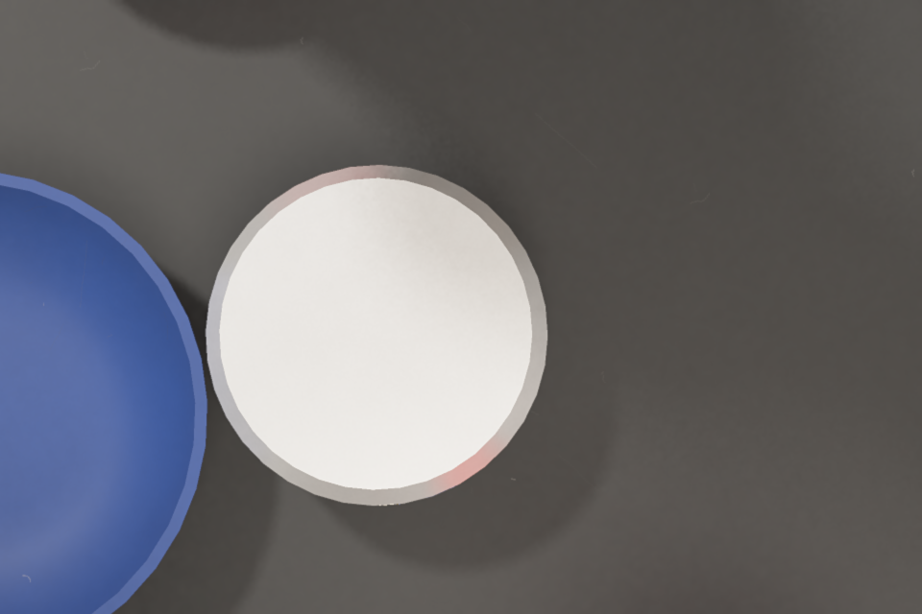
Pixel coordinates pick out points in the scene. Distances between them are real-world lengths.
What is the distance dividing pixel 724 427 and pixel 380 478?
0.319 feet

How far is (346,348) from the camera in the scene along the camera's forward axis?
1.255 ft

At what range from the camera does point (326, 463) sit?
1.247ft

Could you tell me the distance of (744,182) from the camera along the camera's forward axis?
42.1 cm

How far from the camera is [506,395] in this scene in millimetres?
381

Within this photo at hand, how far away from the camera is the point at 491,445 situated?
0.382 metres

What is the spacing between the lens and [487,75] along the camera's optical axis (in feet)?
1.392

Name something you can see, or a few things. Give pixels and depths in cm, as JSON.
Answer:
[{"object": "can", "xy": [376, 335], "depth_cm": 38.3}]

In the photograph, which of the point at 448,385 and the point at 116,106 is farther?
the point at 116,106

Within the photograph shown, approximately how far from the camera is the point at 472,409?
1.250 ft

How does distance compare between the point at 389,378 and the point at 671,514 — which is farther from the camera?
the point at 671,514

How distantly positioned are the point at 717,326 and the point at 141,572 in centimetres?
16.3

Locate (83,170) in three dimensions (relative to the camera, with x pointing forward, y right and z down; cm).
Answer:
(42.2, -10.3, -3.7)

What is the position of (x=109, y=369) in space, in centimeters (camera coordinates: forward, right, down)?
(41.2, -9.3, 1.7)

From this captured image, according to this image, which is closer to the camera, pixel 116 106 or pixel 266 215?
pixel 266 215

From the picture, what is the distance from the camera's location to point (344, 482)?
0.380 meters

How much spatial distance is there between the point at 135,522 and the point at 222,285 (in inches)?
2.64

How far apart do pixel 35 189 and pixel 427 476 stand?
124mm
